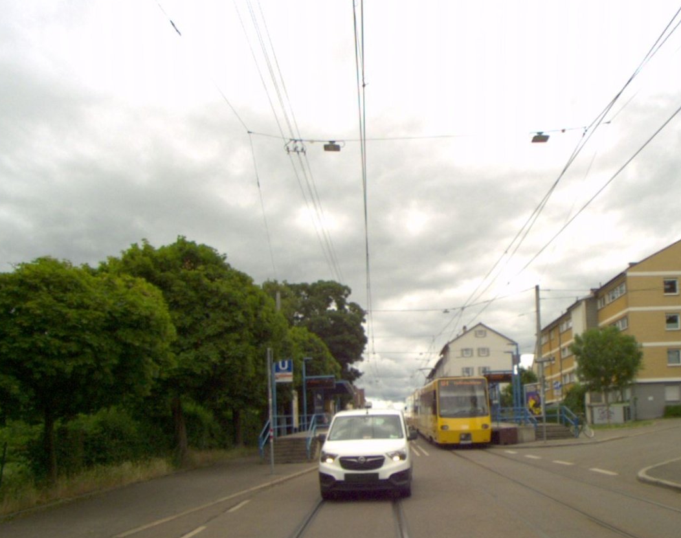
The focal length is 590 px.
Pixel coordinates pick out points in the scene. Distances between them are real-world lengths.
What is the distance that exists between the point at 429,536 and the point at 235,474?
11.1 metres

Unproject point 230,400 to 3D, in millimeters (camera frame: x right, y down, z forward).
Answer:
(-4773, 5735, 25790)

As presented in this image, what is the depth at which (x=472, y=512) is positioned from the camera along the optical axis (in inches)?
377

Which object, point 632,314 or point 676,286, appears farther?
point 676,286

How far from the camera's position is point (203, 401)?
75.9ft

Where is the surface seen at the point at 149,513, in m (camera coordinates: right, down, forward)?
(-3.57, 4.51, 10.60)

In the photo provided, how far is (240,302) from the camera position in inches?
729

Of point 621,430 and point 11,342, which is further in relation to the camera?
point 621,430

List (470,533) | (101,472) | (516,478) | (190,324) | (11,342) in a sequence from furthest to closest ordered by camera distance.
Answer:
(190,324) → (516,478) → (101,472) → (11,342) → (470,533)

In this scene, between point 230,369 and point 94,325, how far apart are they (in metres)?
7.38

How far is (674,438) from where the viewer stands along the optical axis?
24.0 meters

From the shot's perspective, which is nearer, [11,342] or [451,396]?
[11,342]

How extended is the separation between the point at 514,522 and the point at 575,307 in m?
47.9

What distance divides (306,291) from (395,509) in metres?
58.4

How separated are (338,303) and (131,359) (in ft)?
178

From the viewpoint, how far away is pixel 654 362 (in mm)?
42816

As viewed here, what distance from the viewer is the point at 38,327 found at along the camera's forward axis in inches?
395

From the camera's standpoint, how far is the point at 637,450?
20274mm

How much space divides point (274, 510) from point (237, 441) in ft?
58.2

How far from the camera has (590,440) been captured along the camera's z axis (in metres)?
25.4

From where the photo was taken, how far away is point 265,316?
66.6ft

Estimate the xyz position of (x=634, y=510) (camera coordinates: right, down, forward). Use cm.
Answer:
(506, 401, 903)

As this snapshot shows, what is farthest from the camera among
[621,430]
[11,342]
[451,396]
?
[621,430]
